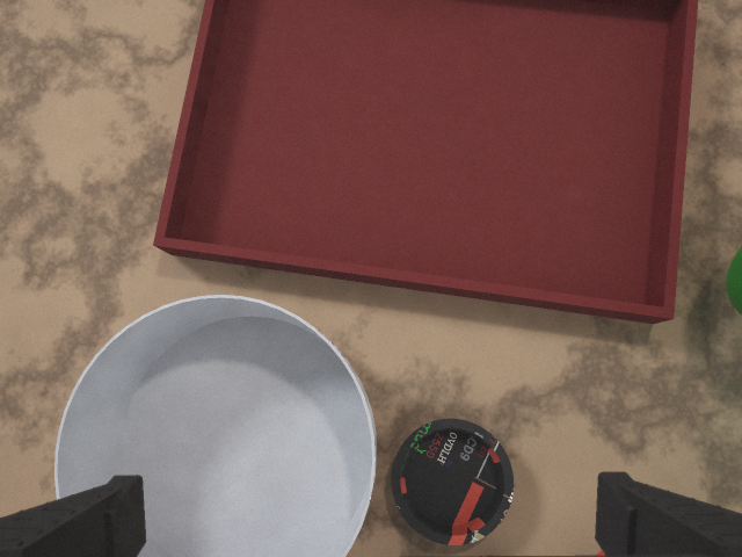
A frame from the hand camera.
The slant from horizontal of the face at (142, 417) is 0°.
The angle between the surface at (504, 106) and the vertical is 90°.
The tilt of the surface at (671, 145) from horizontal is 89°.
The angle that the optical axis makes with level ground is 80°.
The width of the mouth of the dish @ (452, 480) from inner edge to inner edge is 4.7 cm.
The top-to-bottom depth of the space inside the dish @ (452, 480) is 1.1 cm.
